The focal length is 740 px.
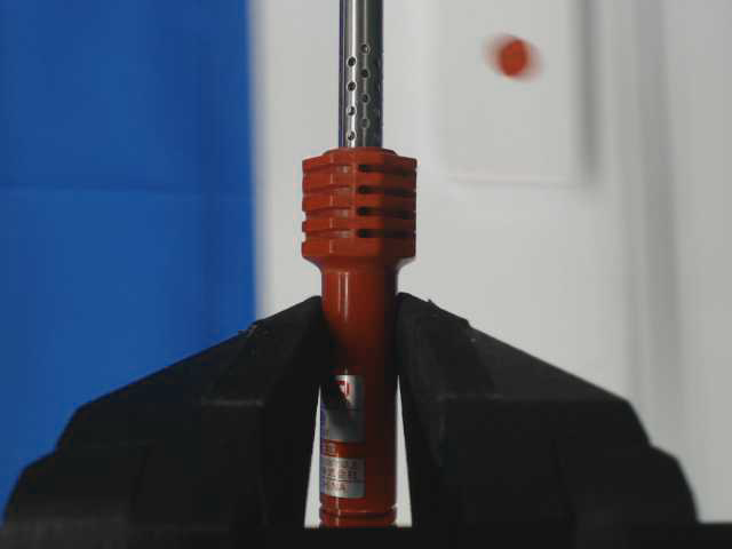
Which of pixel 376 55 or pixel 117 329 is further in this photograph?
pixel 117 329

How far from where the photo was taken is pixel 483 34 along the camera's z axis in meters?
0.323

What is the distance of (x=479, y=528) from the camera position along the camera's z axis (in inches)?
2.70

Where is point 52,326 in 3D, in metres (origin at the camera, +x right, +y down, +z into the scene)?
(-0.150, 0.020, 0.360)

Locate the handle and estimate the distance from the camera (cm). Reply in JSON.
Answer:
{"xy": [357, 206], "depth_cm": 14.6}

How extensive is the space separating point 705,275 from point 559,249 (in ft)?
0.206

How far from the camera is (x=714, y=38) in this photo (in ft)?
1.070

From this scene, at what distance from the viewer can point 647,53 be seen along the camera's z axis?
1.073 ft

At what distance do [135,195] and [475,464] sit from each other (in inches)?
12.38

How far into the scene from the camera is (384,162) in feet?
0.487

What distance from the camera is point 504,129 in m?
0.322

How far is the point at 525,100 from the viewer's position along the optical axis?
0.322 meters

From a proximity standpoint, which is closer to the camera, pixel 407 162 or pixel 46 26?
pixel 407 162

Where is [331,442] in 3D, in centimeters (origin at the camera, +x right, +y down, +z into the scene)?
(-0.6, 3.1, 14.7)

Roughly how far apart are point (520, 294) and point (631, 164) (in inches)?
2.95

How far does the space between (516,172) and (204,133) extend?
0.147 m

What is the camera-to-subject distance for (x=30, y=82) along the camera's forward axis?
0.355 meters
